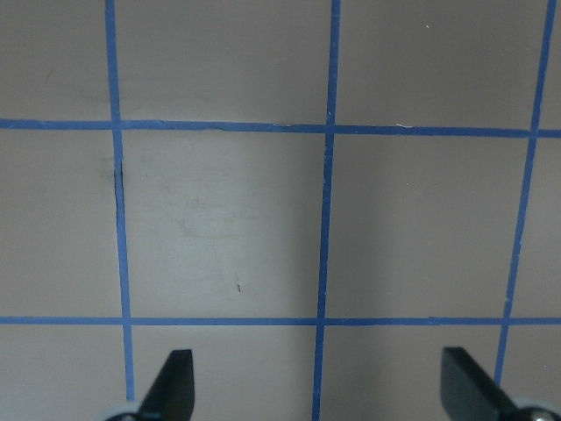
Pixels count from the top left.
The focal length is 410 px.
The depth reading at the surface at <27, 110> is 0.447 metres.
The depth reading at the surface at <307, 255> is 0.494 metres.
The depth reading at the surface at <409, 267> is 0.502 metres.
